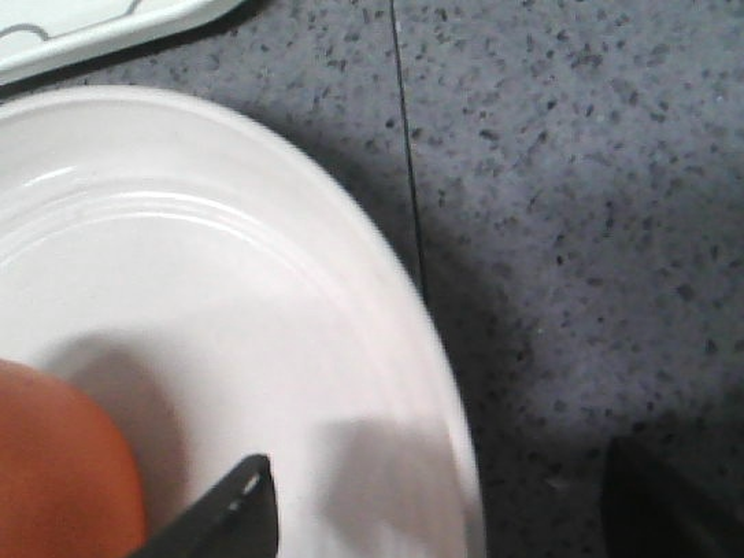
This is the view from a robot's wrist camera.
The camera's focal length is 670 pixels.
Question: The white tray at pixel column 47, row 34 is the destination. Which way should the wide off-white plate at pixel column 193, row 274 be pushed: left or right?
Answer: Left.

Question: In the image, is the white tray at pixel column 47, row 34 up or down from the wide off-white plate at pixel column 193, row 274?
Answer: Up.

